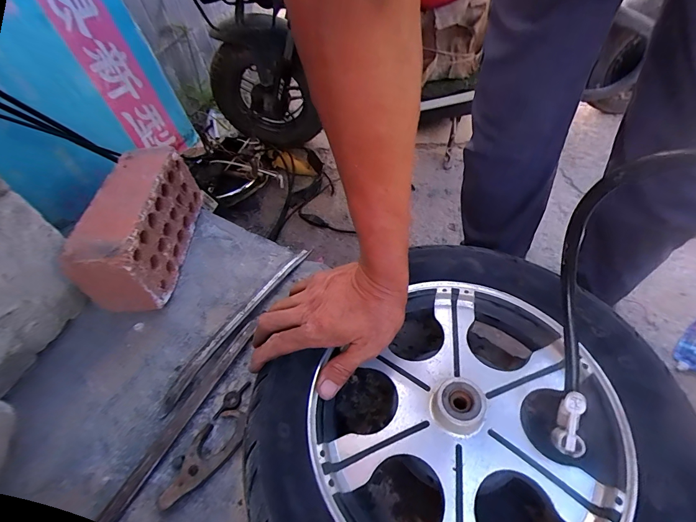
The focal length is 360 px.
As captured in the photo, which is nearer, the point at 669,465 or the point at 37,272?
the point at 669,465

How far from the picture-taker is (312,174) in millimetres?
1268

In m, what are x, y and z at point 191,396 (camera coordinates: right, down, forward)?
(-0.178, 0.154, 0.408)

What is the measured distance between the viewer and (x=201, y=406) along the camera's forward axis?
0.41 meters

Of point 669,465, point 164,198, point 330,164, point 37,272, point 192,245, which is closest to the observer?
point 669,465

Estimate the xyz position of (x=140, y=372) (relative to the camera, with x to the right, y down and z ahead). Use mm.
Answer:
(-257, 138, 444)

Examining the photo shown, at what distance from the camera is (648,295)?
845mm

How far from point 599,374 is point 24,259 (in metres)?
0.62

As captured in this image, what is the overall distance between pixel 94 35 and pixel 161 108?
0.447 ft

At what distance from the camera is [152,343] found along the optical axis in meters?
0.47

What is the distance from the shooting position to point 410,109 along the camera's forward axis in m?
0.28

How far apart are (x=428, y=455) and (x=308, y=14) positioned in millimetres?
342

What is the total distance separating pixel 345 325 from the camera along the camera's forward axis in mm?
334

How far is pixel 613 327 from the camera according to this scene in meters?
0.34

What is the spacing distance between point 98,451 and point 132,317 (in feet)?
0.55

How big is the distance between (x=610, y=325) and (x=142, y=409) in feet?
1.65

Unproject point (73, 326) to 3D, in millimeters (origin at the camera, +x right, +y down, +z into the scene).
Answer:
(-373, 89, 487)

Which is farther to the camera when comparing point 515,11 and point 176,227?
point 176,227

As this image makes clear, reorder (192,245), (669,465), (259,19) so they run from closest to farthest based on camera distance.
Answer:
1. (669,465)
2. (192,245)
3. (259,19)

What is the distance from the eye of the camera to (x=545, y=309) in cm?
36.4

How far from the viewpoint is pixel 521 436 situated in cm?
31.1

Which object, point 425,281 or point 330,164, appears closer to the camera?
point 425,281
